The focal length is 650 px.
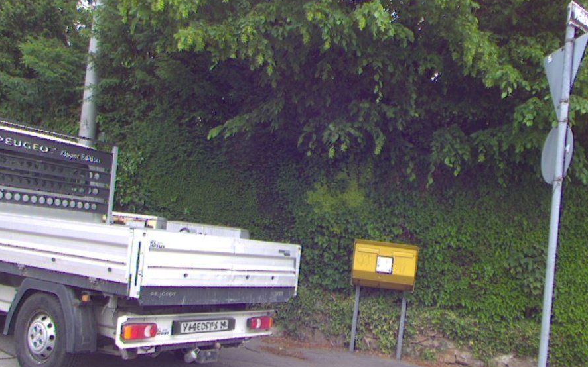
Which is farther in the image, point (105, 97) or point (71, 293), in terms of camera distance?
point (105, 97)

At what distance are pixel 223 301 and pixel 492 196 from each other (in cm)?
469

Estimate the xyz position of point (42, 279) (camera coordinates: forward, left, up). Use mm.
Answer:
(5475, 2081, -770)

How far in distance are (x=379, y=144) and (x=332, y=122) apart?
705mm

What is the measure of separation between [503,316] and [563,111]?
3.41 metres

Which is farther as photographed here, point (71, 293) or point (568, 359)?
point (568, 359)

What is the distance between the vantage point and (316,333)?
9115 mm

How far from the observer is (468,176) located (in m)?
8.97

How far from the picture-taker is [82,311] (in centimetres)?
532

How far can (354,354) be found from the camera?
8.64 m

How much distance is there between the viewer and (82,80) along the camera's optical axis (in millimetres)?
10368

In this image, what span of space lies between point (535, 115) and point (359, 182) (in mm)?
2607

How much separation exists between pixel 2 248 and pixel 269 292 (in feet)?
7.83

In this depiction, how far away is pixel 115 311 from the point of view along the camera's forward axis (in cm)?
515

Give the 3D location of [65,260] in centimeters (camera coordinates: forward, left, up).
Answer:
(530, 183, -60)

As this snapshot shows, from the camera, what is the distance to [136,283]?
4828 mm

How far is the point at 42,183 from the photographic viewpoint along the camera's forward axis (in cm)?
745

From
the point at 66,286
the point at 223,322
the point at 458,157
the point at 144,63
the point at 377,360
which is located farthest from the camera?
the point at 144,63

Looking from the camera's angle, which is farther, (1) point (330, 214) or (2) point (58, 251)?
(1) point (330, 214)

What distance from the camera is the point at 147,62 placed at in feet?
35.5

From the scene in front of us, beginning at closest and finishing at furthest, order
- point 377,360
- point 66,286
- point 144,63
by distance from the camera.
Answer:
point 66,286, point 377,360, point 144,63

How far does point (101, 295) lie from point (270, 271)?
1558 millimetres

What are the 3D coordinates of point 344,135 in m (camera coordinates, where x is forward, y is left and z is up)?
(7.66, -0.59, 0.53)
